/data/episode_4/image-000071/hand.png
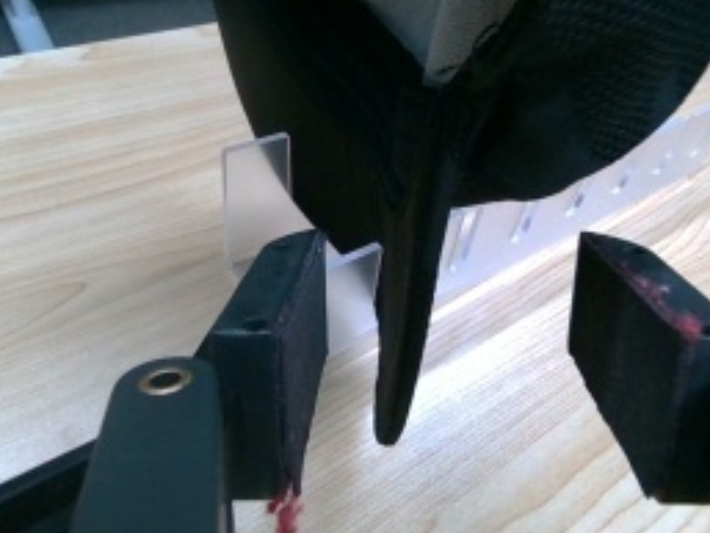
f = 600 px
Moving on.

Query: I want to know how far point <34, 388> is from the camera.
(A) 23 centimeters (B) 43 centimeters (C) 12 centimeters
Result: A
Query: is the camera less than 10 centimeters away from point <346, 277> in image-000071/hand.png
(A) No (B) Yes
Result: A
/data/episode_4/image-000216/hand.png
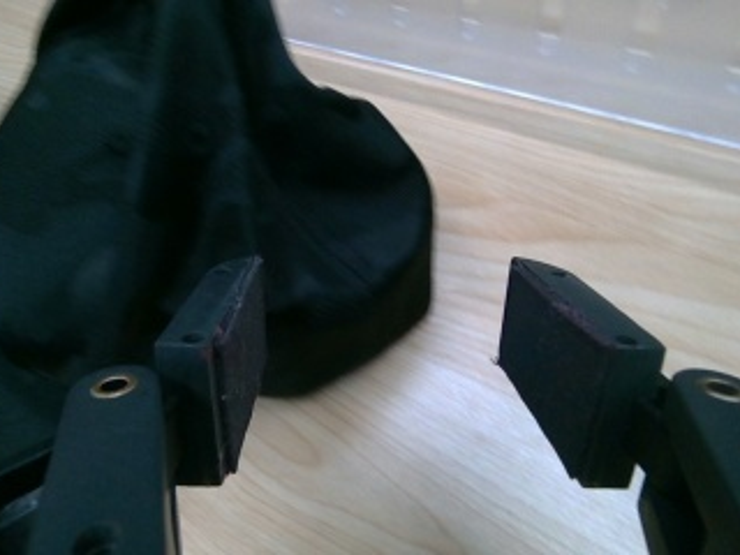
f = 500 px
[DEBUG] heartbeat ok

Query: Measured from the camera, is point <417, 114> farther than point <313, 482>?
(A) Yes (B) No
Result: A
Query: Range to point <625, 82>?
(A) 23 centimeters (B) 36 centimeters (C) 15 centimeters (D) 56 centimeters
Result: A
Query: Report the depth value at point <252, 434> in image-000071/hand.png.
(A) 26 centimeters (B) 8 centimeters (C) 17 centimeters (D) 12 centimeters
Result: B
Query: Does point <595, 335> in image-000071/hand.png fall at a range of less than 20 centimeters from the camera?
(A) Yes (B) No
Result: A
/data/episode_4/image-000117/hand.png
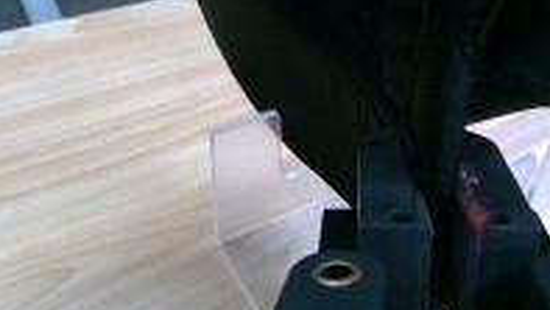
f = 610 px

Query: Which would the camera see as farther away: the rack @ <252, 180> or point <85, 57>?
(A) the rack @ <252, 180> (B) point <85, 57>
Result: B
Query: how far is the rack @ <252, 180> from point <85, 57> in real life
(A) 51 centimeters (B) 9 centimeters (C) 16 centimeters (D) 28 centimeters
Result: C
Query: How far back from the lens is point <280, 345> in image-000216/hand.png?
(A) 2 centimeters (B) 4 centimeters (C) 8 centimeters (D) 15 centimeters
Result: D
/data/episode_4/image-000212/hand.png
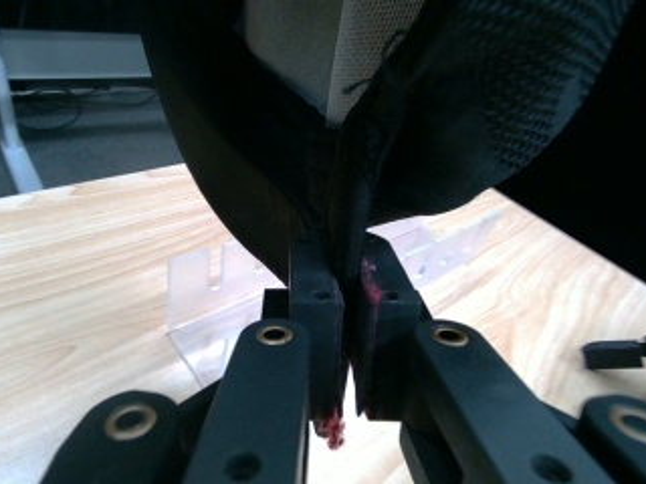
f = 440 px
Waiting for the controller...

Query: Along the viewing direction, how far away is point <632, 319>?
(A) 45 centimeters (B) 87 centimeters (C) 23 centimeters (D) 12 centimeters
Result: A
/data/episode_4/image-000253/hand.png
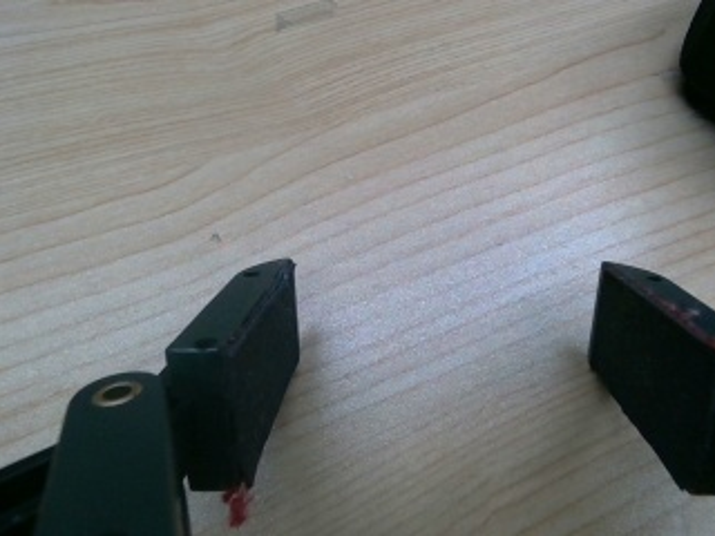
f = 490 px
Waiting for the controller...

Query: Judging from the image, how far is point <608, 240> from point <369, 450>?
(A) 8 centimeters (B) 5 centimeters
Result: A
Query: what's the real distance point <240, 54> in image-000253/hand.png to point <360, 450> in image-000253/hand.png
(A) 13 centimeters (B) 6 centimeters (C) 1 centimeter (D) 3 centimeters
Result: A
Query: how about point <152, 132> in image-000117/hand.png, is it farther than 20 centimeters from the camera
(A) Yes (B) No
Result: A
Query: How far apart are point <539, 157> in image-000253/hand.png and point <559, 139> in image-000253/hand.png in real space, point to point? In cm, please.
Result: 1 centimeter
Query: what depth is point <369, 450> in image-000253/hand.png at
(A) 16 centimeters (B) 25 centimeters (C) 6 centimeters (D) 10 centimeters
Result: D
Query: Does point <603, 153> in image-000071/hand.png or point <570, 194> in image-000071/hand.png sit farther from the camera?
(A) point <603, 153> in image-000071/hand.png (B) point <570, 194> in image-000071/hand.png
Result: B
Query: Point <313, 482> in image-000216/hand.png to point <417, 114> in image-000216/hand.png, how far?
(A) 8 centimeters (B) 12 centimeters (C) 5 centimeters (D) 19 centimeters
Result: D
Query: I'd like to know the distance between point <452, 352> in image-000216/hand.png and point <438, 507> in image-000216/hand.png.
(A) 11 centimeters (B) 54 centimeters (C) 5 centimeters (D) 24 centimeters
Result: C
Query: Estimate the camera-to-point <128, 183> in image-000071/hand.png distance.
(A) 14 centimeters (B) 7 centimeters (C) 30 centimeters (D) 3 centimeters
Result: C
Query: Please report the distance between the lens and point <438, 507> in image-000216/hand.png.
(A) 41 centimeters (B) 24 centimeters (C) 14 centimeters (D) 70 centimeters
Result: C
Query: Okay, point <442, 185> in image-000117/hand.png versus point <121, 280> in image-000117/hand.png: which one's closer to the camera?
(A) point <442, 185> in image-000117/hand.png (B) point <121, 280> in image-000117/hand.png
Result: A
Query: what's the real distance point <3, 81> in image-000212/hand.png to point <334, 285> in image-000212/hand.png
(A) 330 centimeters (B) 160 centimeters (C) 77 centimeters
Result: B
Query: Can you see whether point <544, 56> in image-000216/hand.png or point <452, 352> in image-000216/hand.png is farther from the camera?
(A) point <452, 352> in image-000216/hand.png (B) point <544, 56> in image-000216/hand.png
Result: B
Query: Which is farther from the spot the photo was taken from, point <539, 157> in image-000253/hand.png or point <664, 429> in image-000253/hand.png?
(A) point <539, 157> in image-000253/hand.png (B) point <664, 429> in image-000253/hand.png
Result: A
